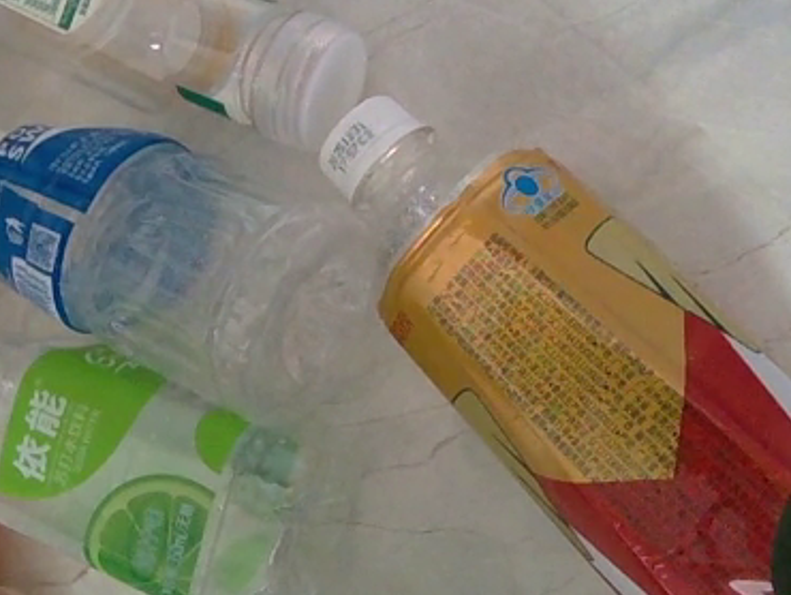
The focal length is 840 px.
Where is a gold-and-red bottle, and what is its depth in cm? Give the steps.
Position in the image: (642, 418)
Opposite edges: (518, 477), (706, 302)
Span in the image = √((706 − 518)² + (477 − 302)²) = 257 px
Actual span ≈ 6.1 cm
Depth = focal length × actual span / span in the image = 840 × 6.1 / 257 = 19.9 cm
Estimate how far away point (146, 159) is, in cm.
25.1
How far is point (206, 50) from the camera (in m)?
0.254
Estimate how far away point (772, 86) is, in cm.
24.6
